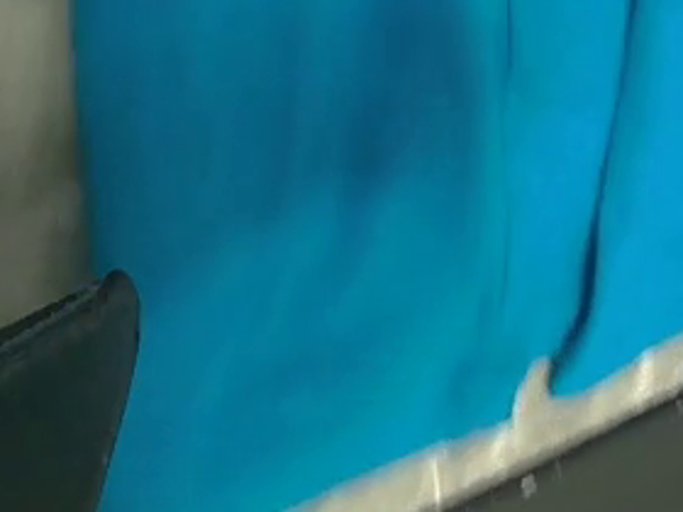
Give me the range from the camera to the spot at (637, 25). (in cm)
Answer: 22.8 cm
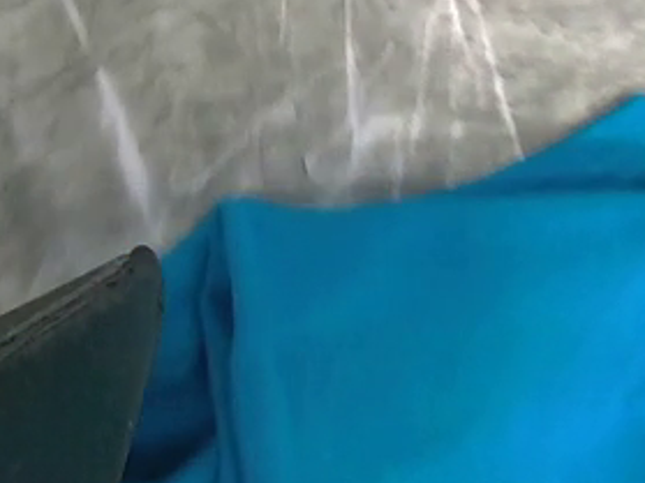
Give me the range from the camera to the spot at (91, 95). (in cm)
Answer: 20.5 cm
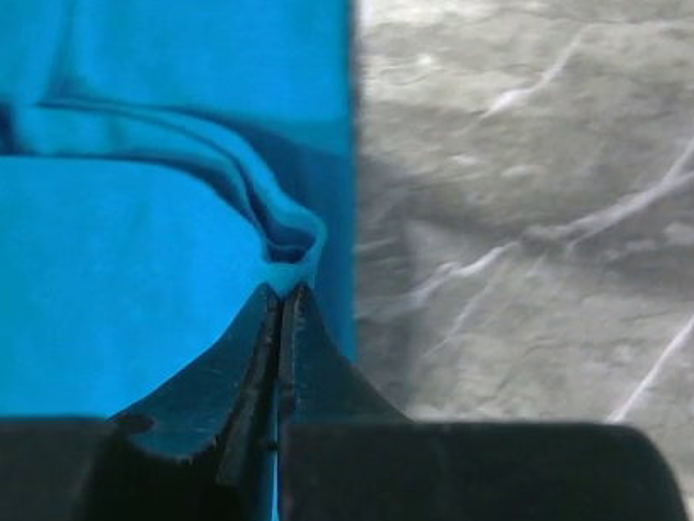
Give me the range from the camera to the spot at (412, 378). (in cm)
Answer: 19.6 cm
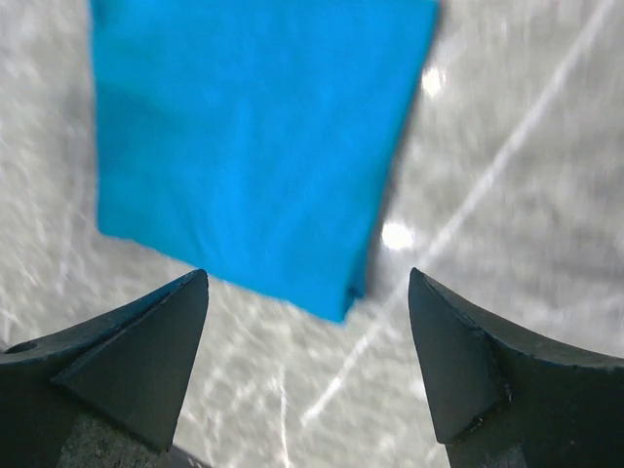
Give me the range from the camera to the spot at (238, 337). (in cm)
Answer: 30.1 cm
